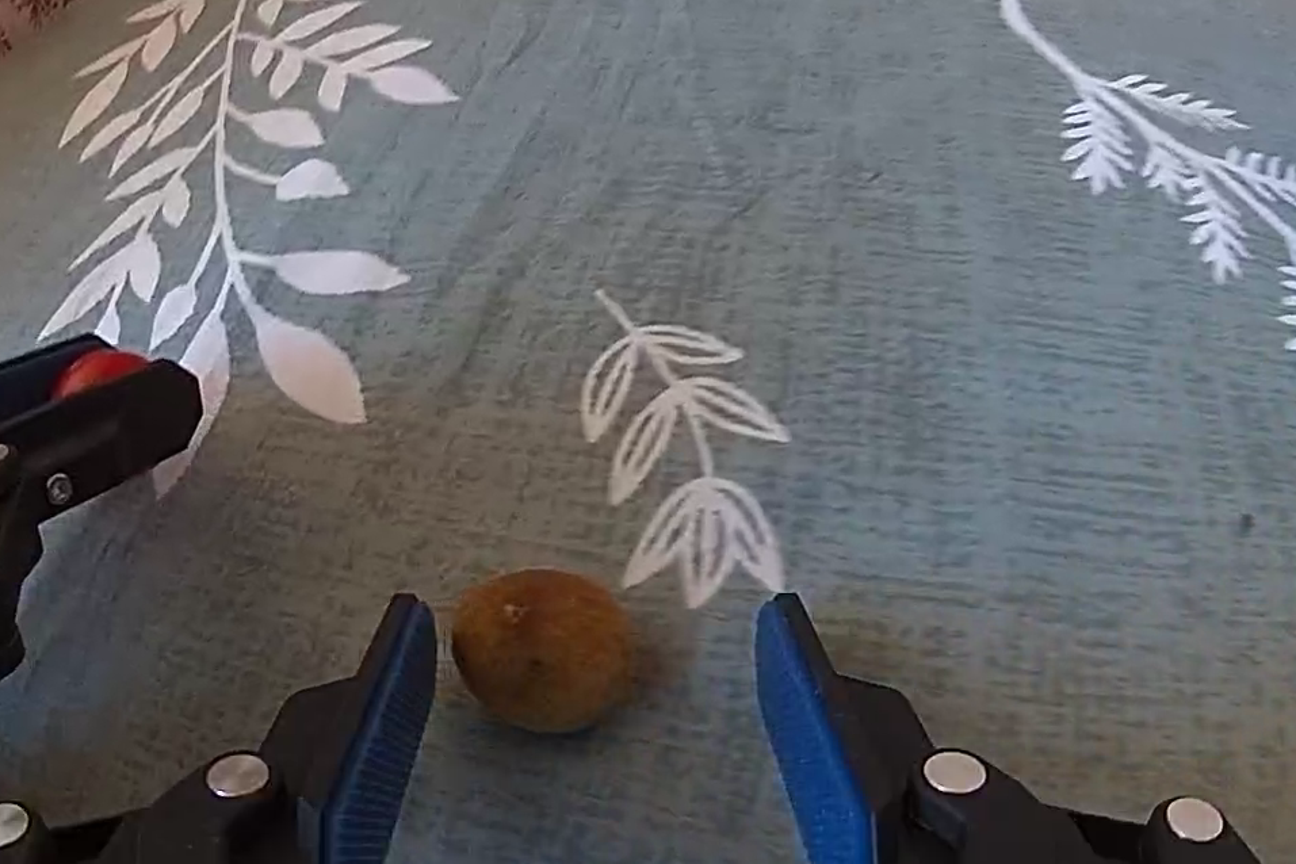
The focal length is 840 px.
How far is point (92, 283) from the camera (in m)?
0.22
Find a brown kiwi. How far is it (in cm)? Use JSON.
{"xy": [542, 648], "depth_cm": 11.7}
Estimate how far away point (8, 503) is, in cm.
10.1
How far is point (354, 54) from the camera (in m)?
0.28
